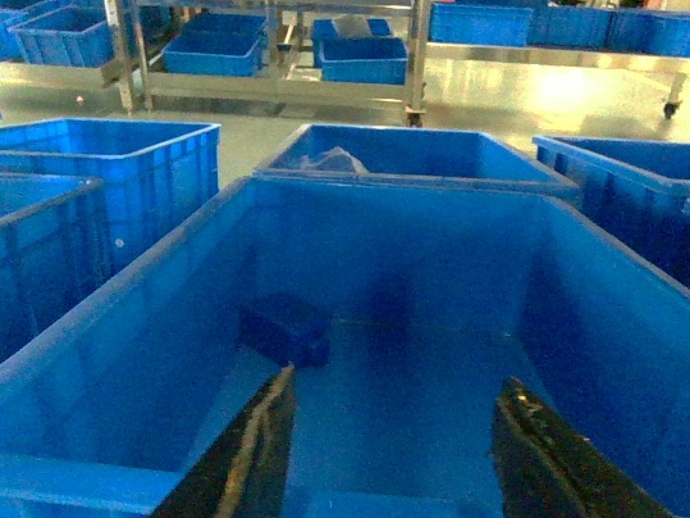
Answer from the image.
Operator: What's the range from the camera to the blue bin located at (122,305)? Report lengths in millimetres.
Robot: 255 mm
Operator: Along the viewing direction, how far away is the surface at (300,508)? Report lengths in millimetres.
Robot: 139 mm
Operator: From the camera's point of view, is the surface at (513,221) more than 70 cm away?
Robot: No
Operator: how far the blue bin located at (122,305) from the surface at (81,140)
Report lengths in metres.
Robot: 0.893 m
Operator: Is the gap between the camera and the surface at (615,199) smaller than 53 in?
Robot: Yes
